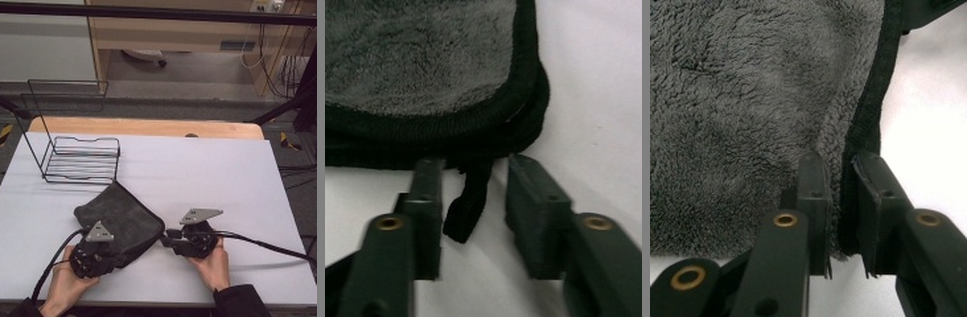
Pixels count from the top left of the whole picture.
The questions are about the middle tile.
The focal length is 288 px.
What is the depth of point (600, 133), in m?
0.13
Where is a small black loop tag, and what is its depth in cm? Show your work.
Location: (466, 210)
Opposite edges: (453, 238), (487, 160)
Size in pixels = √((487 − 453)² + (238 − 160)²) = 85 px
Physical size ≈ 3.3 cm
Depth = focal length × physical size ÷ size in pixels = 288 × 3.3 ÷ 85 = 11.2 cm
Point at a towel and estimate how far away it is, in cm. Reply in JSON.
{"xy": [402, 60], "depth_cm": 14.0}
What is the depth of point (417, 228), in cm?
7.2
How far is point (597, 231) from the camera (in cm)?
6.4
